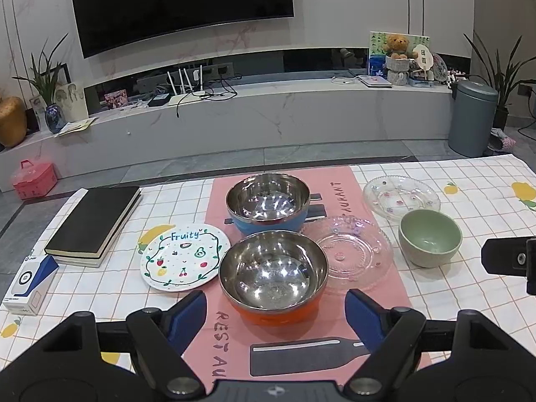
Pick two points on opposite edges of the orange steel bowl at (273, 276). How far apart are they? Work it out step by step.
Physical size: about 12.8 cm
Opposite edges: (222, 287), (326, 257)
Apparent size = sqrt((326 - 222)^2 + (287 - 257)^2) = 108 px
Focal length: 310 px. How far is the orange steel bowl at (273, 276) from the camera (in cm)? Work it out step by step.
Depth = focal length * physical size / apparent size = 310 * 12.8 / 108 = 36.7 cm
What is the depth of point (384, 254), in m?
0.45
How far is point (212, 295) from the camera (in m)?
0.42
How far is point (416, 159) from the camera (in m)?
1.49
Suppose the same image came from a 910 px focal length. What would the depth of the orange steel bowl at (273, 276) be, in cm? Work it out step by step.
Depth = focal length * physical size / apparent size = 910 * 12.8 / 108 = 107.9 cm
